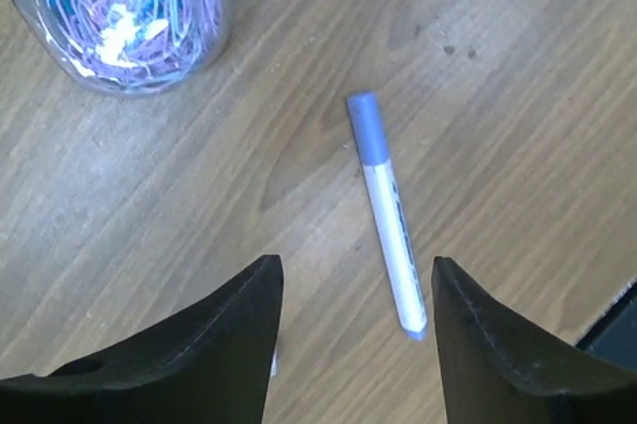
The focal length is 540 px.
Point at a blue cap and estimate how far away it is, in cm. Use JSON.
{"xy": [367, 126], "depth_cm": 22.6}
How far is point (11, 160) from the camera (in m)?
0.212
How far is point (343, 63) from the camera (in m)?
0.226
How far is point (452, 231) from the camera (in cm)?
26.0
